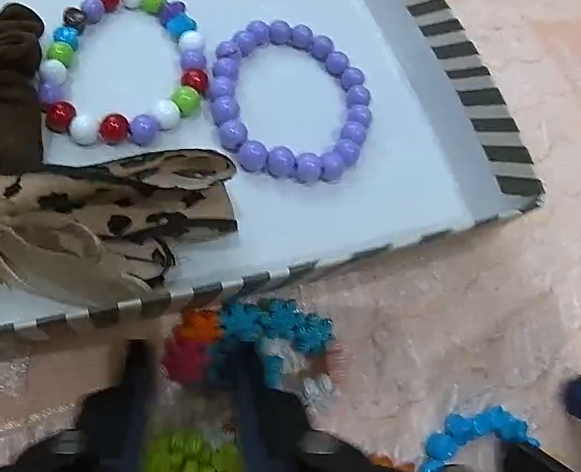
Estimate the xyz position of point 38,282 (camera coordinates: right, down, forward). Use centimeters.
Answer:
(-6.2, 1.2, 10.2)

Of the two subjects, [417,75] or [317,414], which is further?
[417,75]

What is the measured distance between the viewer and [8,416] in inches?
3.77

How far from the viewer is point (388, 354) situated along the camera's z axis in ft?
0.461

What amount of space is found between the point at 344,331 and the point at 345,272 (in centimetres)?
1.8

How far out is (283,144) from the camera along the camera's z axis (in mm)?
150

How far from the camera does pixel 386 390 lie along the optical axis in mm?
137

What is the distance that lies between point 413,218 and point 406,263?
17mm

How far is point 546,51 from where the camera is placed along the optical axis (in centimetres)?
25.9

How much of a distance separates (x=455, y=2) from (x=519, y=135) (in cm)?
14.1

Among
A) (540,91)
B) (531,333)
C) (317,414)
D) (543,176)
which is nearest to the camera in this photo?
(317,414)

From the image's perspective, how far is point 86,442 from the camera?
7.4 cm

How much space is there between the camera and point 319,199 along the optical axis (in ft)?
0.486

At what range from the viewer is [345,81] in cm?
16.7

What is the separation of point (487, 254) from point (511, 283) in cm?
1.7

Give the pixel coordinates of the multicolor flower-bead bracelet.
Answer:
(262,334)

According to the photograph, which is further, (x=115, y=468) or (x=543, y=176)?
(x=543, y=176)

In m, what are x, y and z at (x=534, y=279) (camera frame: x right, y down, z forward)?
(0.106, 0.017, 0.178)
